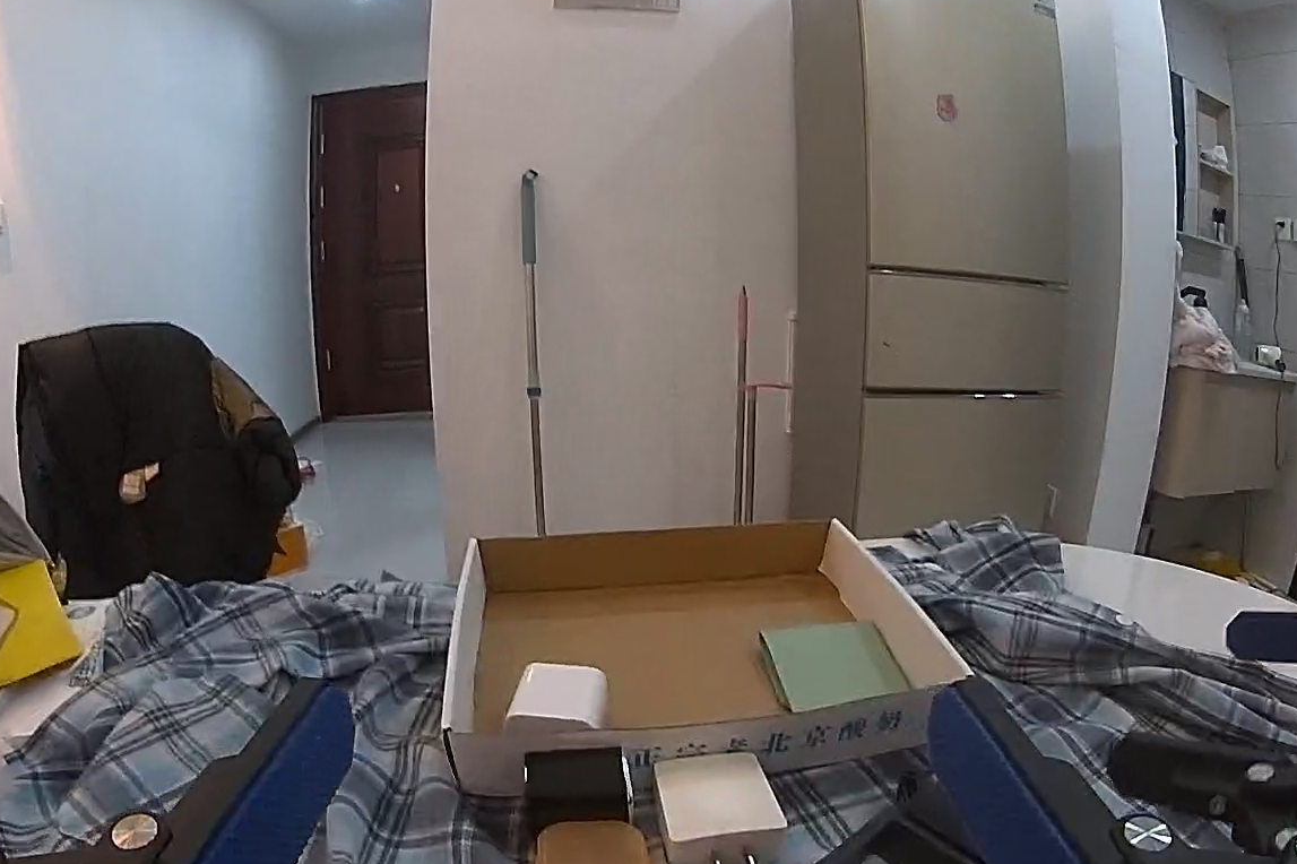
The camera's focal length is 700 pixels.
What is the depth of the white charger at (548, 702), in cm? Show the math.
Real size: about 4.2 cm
Endpoints: (512, 699), (605, 707)
Apparent size = sqrt((605 - 512)^2 + (707 - 699)^2) = 93 px
Distance from the camera = focal length * real size / apparent size = 700 * 4.2 / 93 = 31.6 cm
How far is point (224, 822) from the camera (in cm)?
6.6
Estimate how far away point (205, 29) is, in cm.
215.0
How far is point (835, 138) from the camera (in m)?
1.36
